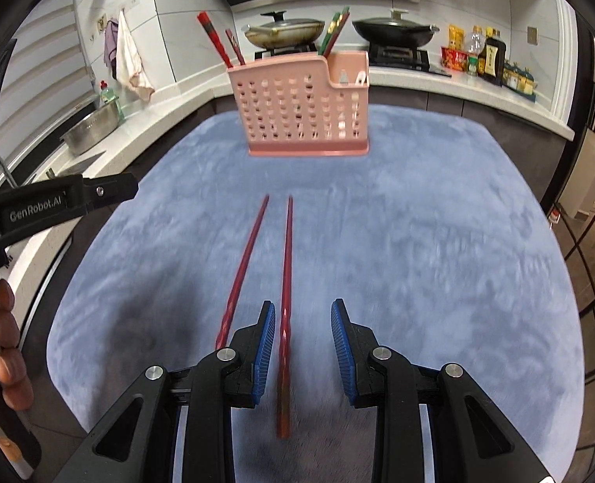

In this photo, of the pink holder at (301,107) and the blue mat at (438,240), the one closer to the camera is the blue mat.
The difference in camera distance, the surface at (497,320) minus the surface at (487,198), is -9.2 cm.
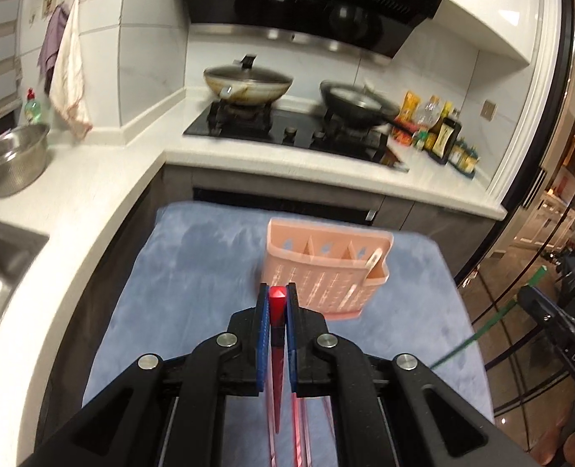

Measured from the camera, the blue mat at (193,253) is 46.0 cm away.
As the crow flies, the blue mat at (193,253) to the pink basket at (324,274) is 26.0 cm.
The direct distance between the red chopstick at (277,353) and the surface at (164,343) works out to 29.1 cm.
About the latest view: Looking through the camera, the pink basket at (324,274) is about 32.8 cm away.
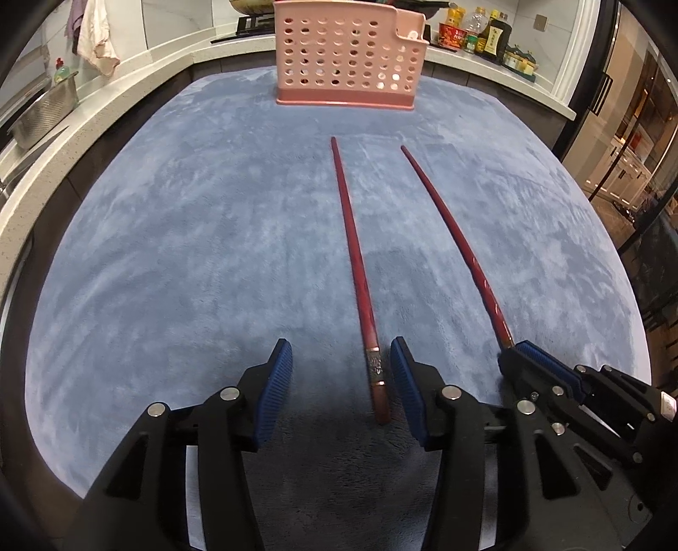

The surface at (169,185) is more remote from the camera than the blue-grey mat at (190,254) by 3.5 cm.
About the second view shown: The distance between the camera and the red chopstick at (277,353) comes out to 11.8 cm.
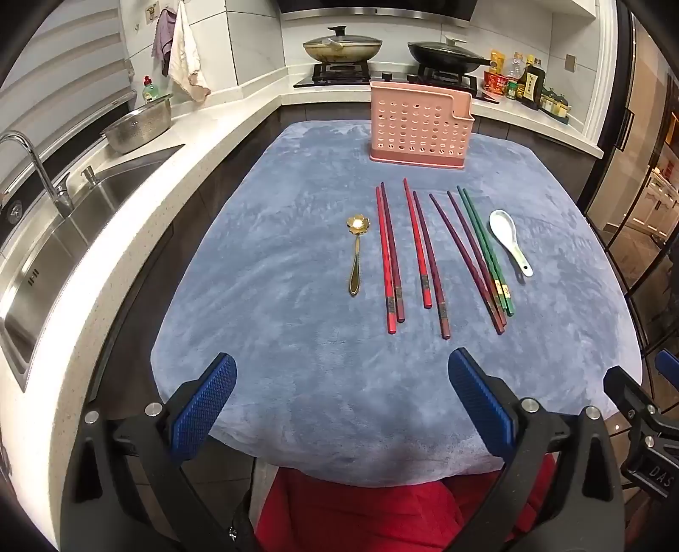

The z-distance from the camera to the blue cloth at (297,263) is 30.6 cm.
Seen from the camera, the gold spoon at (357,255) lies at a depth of 31.0 cm.
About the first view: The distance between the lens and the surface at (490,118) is 50.3 cm.
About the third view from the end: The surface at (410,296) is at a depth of 47.9 cm.
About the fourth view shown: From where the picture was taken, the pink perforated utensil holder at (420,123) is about 37.4 cm away.
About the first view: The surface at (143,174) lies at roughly 47.7 cm from the camera.
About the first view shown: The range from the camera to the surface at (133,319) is 20.2 cm.
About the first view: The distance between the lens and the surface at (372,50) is 71.5 cm.
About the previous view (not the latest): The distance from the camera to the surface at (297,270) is 15.6 cm.
